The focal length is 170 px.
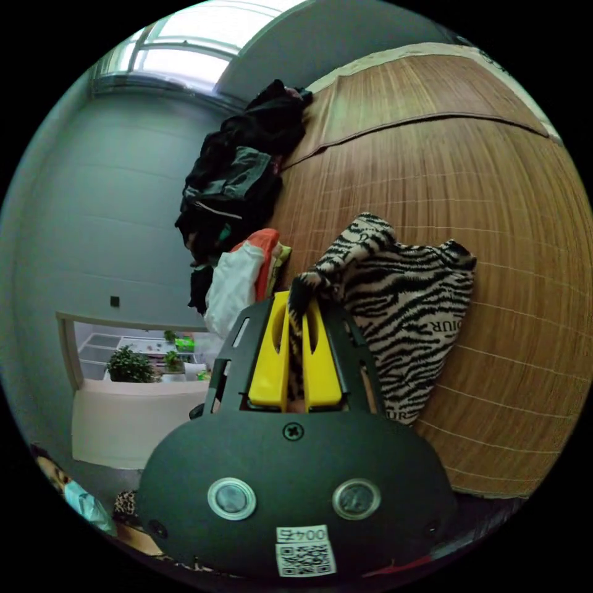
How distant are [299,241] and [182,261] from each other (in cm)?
186.7

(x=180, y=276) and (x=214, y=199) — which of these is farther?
(x=180, y=276)

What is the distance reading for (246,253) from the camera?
1.766 ft

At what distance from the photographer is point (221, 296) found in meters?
0.668

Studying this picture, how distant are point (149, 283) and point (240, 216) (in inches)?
67.19

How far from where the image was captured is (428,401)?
218 millimetres

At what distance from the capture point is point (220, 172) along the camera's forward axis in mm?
649

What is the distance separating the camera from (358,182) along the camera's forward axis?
374 millimetres

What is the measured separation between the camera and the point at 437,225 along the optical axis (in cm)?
24.0

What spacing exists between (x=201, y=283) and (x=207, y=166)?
629mm

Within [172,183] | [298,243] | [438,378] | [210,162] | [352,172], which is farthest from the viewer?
[172,183]

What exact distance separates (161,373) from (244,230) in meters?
3.860

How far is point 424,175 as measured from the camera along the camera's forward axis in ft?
0.812

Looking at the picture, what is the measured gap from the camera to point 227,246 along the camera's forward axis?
0.851 m

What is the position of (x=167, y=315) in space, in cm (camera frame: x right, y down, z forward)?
(-158.7, 16.4, 173.3)

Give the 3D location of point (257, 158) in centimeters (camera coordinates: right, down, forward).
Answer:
(-18.0, -62.9, 58.9)

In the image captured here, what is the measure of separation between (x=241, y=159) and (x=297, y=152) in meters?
0.254

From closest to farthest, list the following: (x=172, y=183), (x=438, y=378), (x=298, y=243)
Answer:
(x=438, y=378) → (x=298, y=243) → (x=172, y=183)

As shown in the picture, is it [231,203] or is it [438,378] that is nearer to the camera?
[438,378]

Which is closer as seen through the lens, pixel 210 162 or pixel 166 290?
pixel 210 162

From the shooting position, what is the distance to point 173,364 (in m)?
3.125

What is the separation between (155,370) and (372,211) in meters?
4.460

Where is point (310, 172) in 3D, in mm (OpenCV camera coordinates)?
(44, -464, 514)
